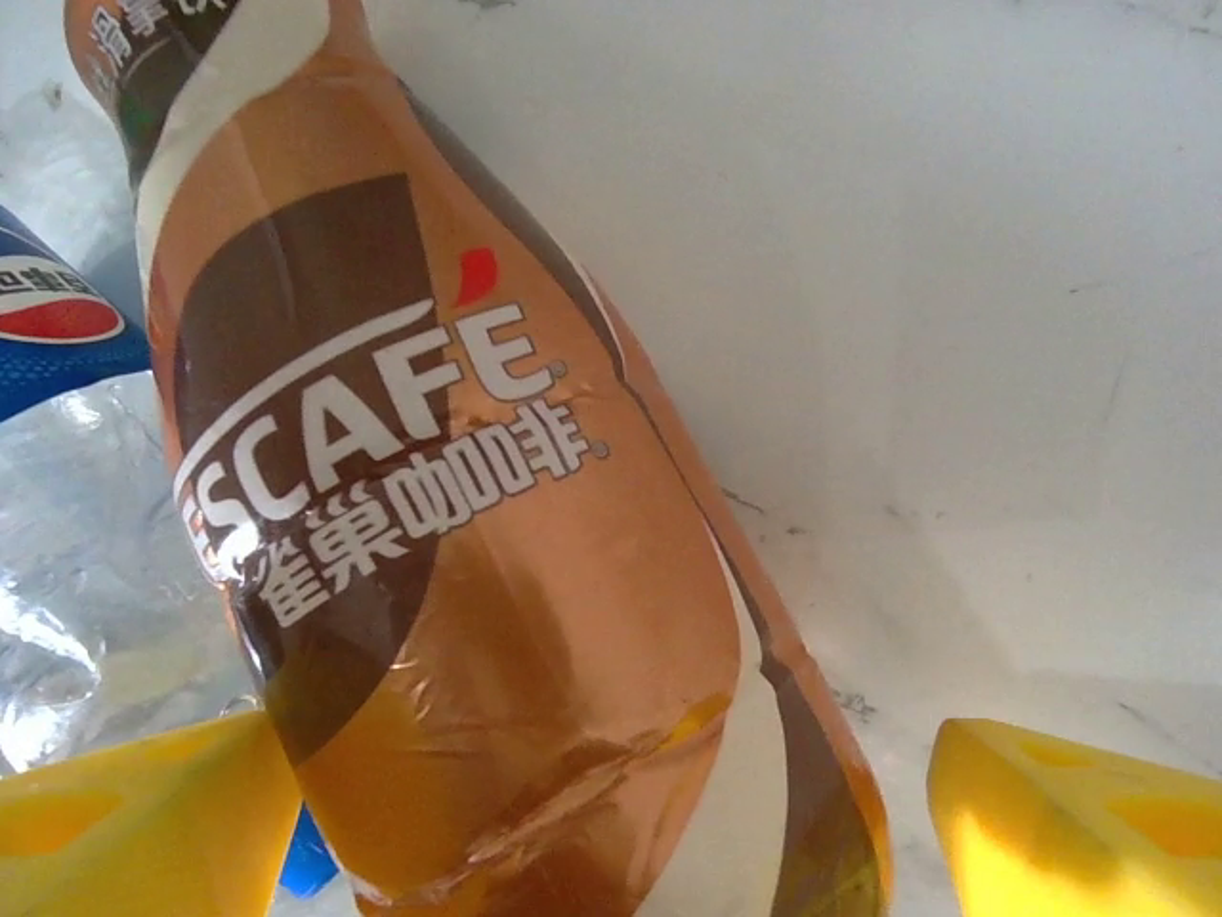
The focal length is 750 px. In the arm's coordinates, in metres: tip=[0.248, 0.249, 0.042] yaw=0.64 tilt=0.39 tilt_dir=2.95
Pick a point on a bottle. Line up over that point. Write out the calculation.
Bottle: at (548, 702)
Spot straight below the gripper: (615, 755)
Error right in the image ≈ 0.001 m
Error up in the image ≈ 0.019 m
Image right, in the arm's axes = (cos(yaw), sin(yaw)) = (cos(0.64), sin(0.64)) = (0.802, 0.597)
Image up, in the arm's axes = (-sin(yaw), cos(yaw)) = (-0.597, 0.802)
Move = error right · image right + error up · image up = 0.001 · (0.802, 0.597) + 0.019 · (-0.597, 0.802) = (-0.011, 0.016) m
Target = tip + move = (0.248, 0.249) + (-0.011, 0.016) = (0.237, 0.265) m
Distance to move = √((-0.011)² + 0.016²) = 0.019 m
Already lined up (within 0.02 m)? 0.019 < 0.02, so yes
